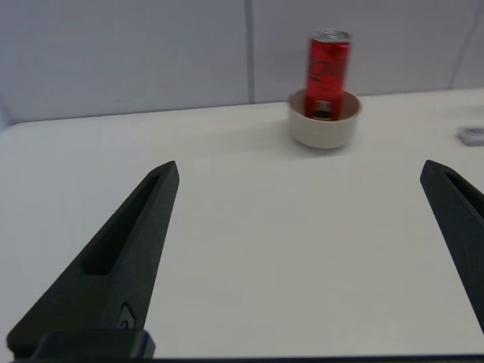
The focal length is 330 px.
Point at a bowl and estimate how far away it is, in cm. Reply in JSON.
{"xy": [323, 131], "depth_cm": 46.7}
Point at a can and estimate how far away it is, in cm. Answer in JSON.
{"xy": [327, 65], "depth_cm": 44.3}
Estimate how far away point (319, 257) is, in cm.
35.9
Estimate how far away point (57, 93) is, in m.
0.54
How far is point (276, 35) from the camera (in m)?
0.53
